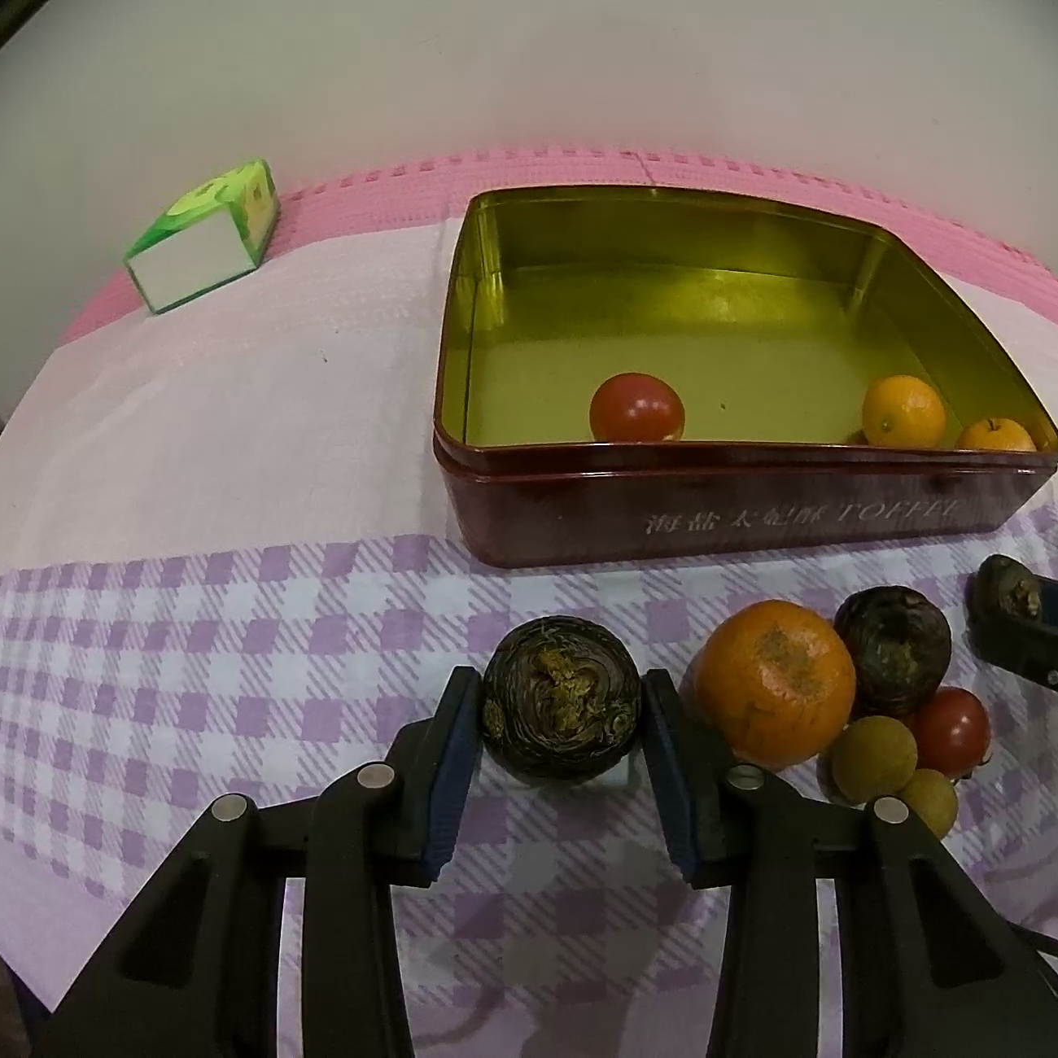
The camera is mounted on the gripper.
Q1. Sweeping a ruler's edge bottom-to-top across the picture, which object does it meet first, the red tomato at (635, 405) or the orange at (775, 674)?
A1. the orange

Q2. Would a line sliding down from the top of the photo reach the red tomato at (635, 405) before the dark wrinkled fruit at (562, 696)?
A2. yes

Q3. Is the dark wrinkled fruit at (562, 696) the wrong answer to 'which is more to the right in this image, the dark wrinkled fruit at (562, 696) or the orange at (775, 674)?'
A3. yes

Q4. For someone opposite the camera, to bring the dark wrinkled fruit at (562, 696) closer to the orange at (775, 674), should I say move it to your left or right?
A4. left

